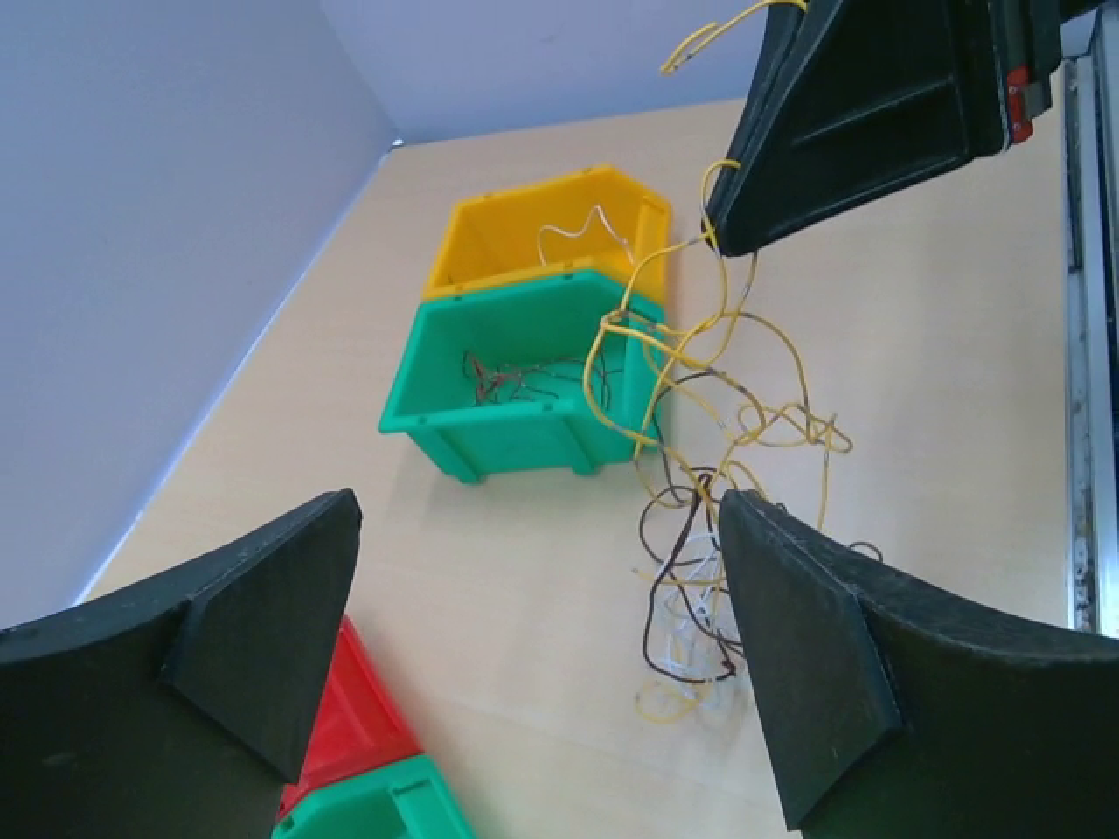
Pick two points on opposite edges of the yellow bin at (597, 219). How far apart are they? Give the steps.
Actual span ≈ 18.2 cm
Edge pixels: (445, 239), (669, 219)
Span in pixels = sqrt((669 - 445)^2 + (239 - 219)^2) = 225 px
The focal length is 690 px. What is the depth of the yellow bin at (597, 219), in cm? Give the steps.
Distance from the camera = focal length * actual span / span in pixels = 690 * 18.2 / 225 = 55.8 cm
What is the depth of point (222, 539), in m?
0.567
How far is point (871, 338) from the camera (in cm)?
45.5
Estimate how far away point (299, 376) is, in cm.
66.0
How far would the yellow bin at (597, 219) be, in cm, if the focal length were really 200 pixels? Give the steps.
Distance from the camera = focal length * actual span / span in pixels = 200 * 18.2 / 225 = 16.2 cm
